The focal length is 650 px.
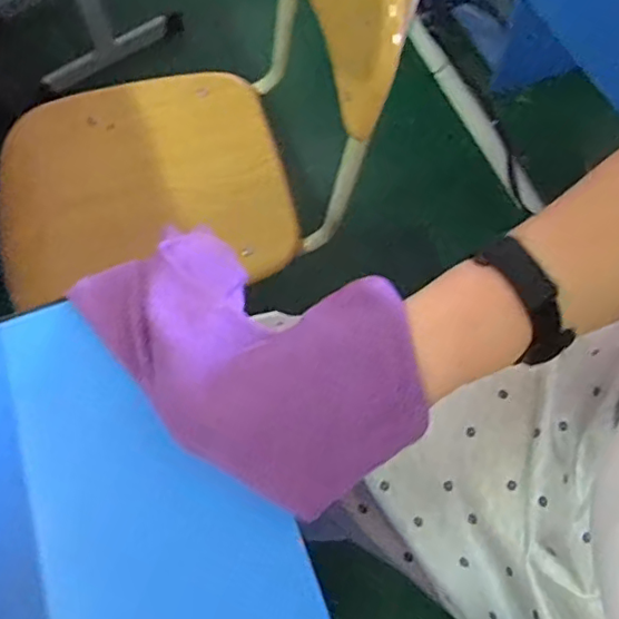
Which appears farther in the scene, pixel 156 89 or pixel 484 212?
pixel 484 212

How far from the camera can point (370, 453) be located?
0.389 meters

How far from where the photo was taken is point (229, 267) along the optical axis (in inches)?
19.75

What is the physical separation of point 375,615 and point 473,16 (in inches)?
44.27

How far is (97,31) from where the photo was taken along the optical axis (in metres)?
1.320

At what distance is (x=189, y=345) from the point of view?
0.433 metres

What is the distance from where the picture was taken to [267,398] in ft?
1.298

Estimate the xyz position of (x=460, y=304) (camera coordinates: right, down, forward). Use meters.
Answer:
(0.086, -0.003, 0.368)

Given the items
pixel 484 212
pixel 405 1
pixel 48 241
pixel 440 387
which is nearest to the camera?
pixel 440 387

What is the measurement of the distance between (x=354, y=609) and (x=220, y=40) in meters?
1.337

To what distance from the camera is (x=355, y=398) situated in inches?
14.89

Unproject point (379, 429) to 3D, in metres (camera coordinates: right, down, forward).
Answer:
(0.041, 0.071, 0.383)

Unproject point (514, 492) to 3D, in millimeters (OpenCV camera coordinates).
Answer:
(153, 136, 482)

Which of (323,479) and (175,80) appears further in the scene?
(175,80)

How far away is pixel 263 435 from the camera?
0.399 meters

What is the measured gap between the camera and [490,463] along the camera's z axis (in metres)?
0.488

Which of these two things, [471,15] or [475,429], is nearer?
[475,429]

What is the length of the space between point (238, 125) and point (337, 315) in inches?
19.76

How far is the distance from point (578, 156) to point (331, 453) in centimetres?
99.6

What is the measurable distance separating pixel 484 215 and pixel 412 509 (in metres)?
0.838

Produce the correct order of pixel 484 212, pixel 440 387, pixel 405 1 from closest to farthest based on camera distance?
pixel 440 387, pixel 405 1, pixel 484 212

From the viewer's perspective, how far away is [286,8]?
80.4 cm

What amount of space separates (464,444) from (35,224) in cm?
58.0
